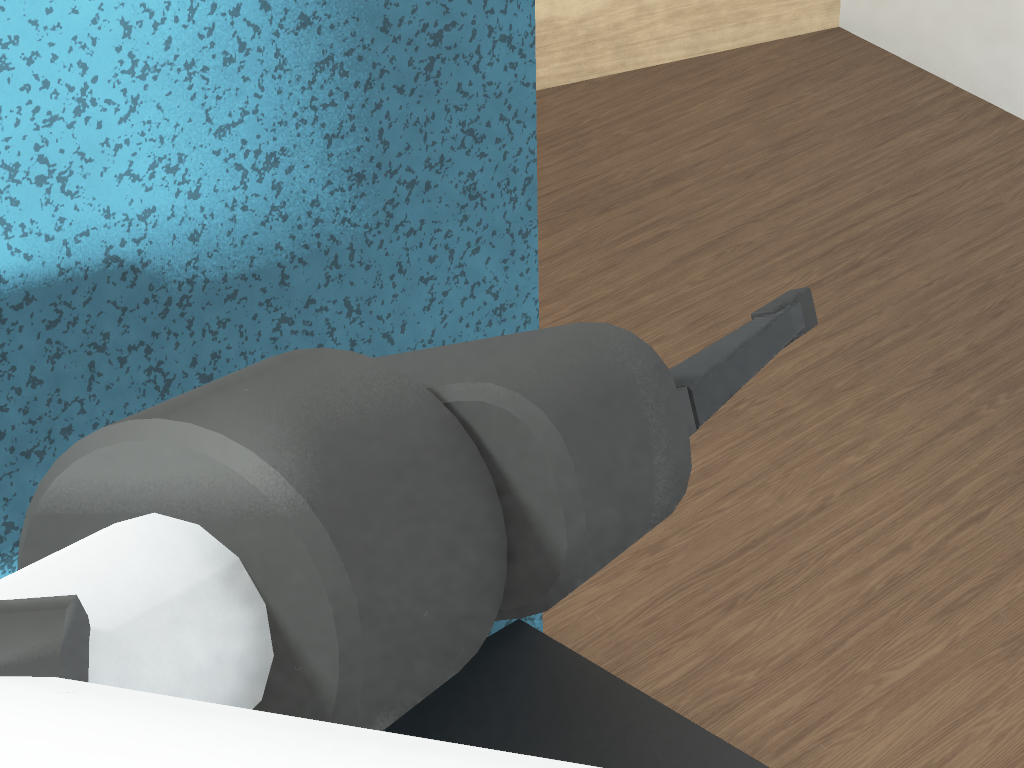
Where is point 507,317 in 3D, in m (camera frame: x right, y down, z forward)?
(-0.001, -0.022, 0.679)

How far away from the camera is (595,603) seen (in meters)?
2.278

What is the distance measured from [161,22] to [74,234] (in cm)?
6.0

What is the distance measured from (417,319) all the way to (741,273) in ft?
7.748

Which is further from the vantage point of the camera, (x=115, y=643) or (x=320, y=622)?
(x=320, y=622)

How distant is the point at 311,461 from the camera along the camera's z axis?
34.4 centimetres

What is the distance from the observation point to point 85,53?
526 mm

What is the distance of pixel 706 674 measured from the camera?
2.164 m

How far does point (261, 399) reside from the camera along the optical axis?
1.172ft

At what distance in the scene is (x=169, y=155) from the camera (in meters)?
0.557

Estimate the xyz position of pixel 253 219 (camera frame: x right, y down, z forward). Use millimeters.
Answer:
(-73, -47, 586)

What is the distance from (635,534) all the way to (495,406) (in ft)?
0.154

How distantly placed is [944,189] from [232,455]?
2988mm

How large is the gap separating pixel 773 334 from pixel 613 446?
115 mm

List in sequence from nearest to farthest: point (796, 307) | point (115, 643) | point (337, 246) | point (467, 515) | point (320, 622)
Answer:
1. point (115, 643)
2. point (320, 622)
3. point (467, 515)
4. point (796, 307)
5. point (337, 246)

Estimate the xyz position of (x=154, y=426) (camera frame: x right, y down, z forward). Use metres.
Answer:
(-0.060, 0.007, 0.344)

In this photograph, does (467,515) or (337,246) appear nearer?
(467,515)

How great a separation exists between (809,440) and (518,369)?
2.212 metres

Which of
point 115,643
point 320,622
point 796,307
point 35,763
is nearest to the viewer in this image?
point 35,763

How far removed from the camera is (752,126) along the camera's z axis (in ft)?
11.333

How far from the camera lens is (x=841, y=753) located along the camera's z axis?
2050 millimetres

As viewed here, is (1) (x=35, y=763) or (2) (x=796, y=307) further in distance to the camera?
(2) (x=796, y=307)

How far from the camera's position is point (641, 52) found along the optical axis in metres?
3.683
